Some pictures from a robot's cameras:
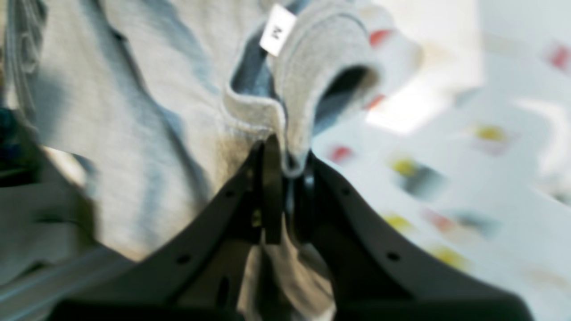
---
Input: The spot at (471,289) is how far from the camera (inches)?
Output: Approx. 1.9in.
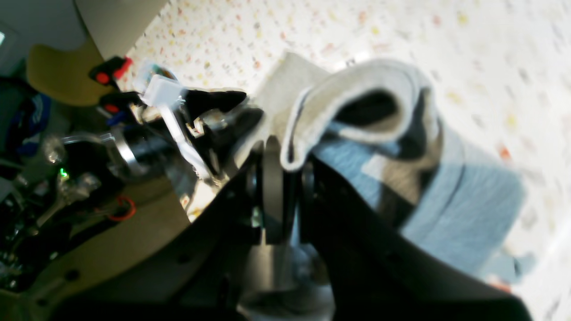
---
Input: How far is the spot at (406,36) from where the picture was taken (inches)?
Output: Approx. 11.3in.
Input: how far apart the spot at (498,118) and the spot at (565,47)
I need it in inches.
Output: Approx. 3.7in.
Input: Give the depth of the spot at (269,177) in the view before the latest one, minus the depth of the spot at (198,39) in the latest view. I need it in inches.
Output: -13.9in.
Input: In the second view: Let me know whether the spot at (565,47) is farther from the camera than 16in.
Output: No.
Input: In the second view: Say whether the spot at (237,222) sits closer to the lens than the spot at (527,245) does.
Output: Yes.
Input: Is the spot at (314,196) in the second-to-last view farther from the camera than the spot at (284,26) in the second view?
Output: No.
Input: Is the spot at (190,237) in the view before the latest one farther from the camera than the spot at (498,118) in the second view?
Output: No.
